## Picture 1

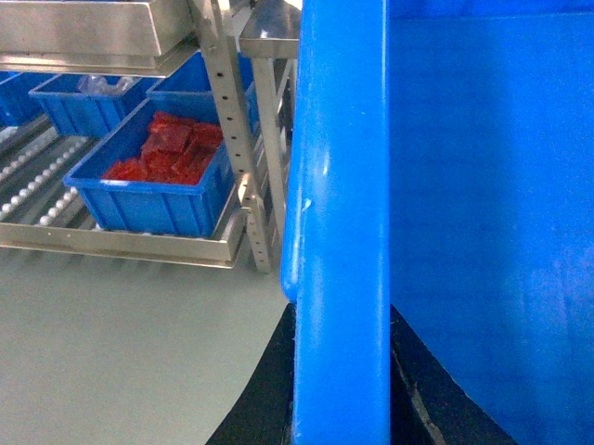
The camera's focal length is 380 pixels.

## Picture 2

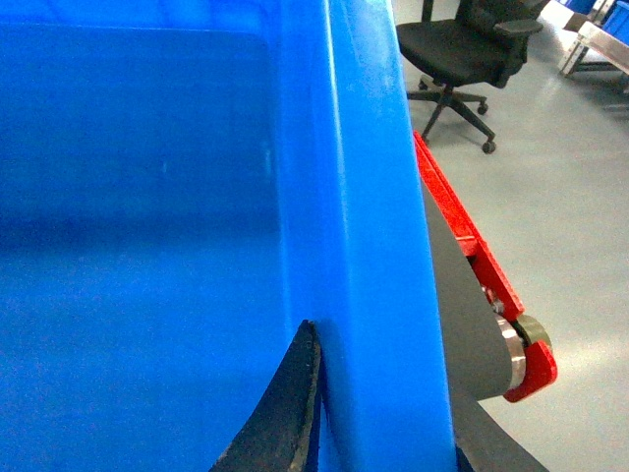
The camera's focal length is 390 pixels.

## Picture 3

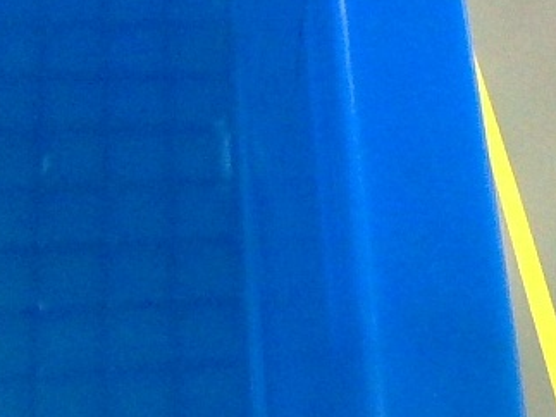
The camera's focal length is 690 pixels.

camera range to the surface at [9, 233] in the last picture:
23.0 cm
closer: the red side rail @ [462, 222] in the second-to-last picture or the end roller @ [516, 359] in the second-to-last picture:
the end roller
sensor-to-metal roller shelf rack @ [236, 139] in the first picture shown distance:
87.5 cm
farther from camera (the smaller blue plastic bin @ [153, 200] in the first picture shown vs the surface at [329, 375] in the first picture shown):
the smaller blue plastic bin @ [153, 200] in the first picture shown
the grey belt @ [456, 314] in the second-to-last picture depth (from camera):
41.4 cm
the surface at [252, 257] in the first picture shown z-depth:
132.4 cm
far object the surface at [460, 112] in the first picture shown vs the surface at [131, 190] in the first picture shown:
the surface at [131, 190] in the first picture shown
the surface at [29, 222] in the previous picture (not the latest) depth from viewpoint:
21.9 cm
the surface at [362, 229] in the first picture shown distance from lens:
6.7 cm
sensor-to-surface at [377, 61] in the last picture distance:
7.6 cm
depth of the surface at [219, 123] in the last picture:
25.0 cm
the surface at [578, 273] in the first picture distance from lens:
21.2 cm
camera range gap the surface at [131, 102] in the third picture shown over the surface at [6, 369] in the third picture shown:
3.7 cm
